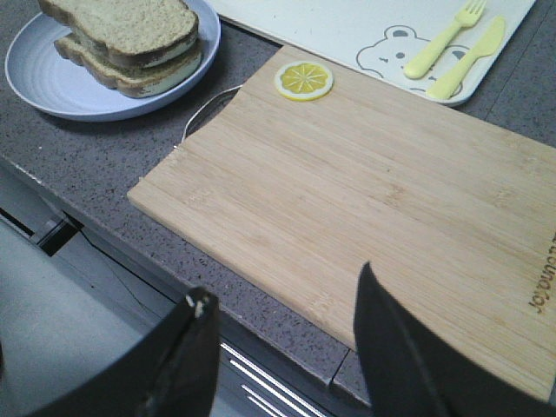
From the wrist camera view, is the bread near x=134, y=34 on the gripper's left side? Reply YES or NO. YES
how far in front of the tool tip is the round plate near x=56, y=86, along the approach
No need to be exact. roughly 37 centimeters
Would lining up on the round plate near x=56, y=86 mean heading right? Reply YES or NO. NO
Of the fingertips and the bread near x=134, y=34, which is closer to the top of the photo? the bread near x=134, y=34
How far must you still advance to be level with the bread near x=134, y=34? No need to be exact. roughly 35 centimeters
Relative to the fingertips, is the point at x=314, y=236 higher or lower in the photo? higher
